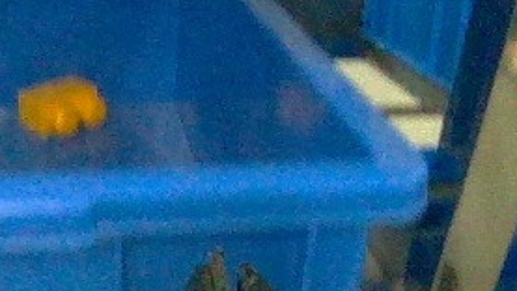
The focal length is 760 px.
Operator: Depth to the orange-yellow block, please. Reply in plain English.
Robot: It's roughly 65.9 cm from the lens.
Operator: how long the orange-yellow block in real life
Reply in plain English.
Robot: Approximately 7.5 cm.
